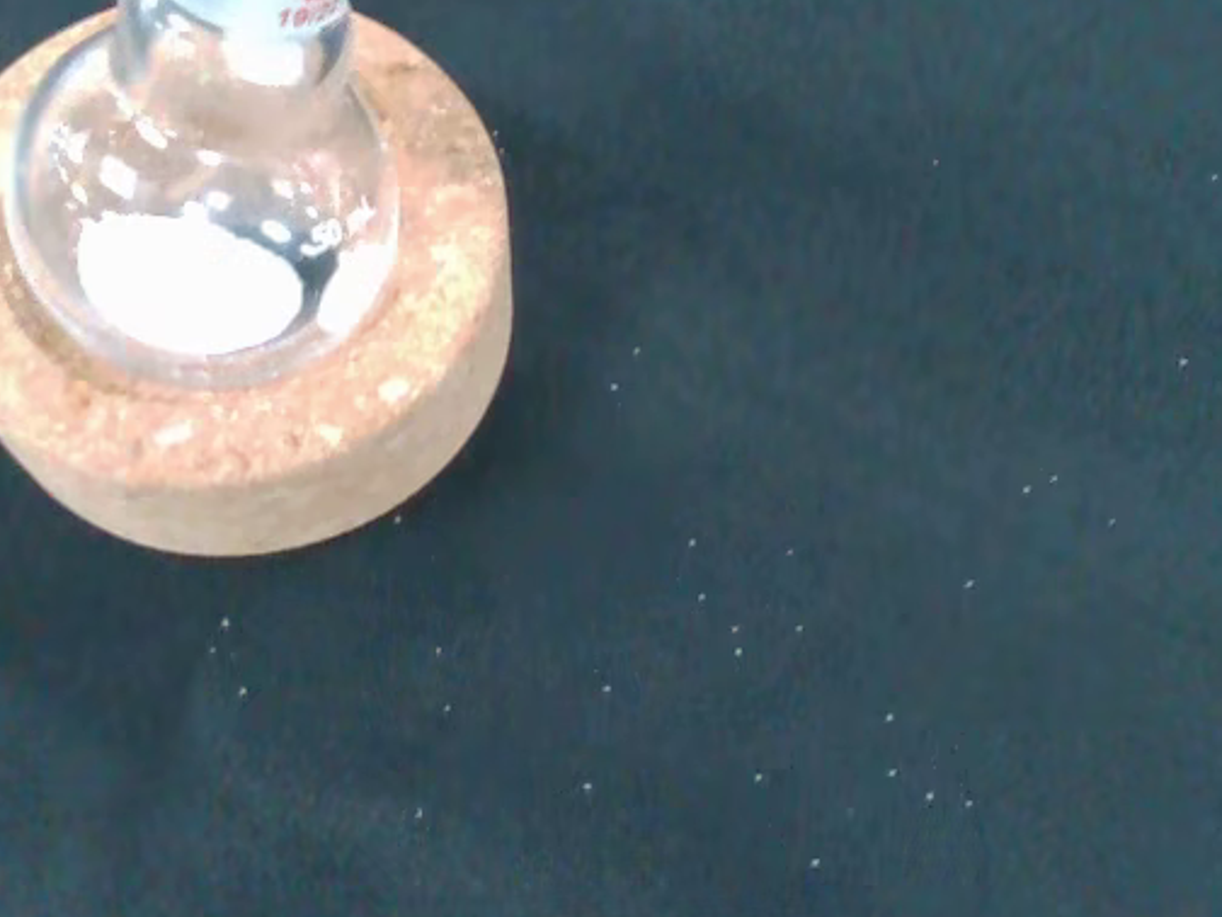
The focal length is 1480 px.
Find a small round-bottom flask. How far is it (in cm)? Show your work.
Pixel: (202, 200)
Endpoints: (37, 93), (355, 93)
Size in the image = 355 - 37 = 318 px
Actual size ≈ 3.8 cm
Depth = focal length * actual size / size in the image = 1480 * 3.8 / 318 = 17.7 cm
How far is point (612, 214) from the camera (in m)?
0.24
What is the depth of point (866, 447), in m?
0.23
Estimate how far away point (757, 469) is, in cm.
22.3
